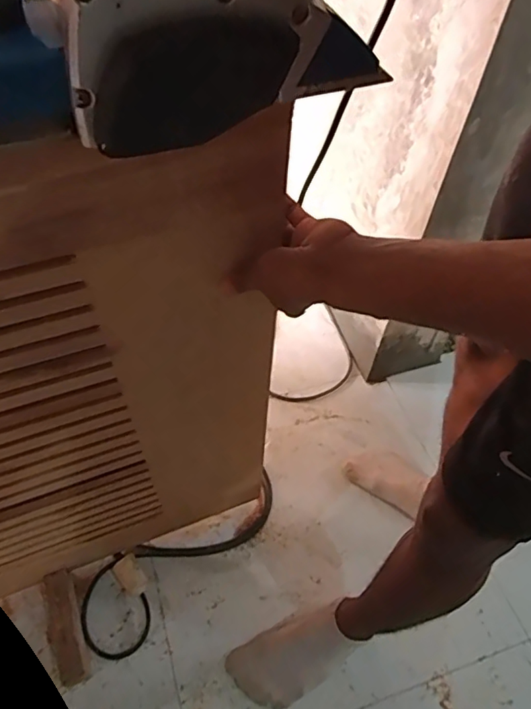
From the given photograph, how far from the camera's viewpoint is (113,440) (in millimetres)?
633

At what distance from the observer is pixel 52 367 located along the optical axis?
49.3 cm

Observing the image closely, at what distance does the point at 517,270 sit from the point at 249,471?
24.39 inches

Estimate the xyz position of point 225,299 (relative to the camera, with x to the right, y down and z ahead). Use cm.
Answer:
(-3.9, -5.3, 50.4)

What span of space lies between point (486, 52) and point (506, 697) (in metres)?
0.940

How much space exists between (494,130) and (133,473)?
69.6 cm

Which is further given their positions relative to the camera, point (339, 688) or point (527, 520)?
point (339, 688)

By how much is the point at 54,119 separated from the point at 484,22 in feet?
1.901

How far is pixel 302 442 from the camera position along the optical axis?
1098 mm

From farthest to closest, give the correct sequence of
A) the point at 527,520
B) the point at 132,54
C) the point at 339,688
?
the point at 339,688, the point at 527,520, the point at 132,54

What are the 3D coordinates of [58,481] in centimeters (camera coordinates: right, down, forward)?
(-26.0, 16.0, 65.4)

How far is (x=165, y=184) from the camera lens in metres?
0.391

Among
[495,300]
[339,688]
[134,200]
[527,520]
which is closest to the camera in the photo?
[495,300]

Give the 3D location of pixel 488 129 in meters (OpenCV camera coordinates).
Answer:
(0.311, -0.314, 0.729)

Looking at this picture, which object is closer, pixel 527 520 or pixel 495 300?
pixel 495 300

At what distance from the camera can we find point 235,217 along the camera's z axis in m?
0.438

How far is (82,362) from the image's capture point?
50.3 centimetres

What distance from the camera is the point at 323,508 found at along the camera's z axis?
3.327 ft

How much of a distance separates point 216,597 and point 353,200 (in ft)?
2.634

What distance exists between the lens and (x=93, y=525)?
31.52 inches

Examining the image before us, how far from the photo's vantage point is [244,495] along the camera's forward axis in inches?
37.38

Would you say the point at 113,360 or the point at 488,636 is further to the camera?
the point at 488,636

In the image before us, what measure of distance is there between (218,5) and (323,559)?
888 mm
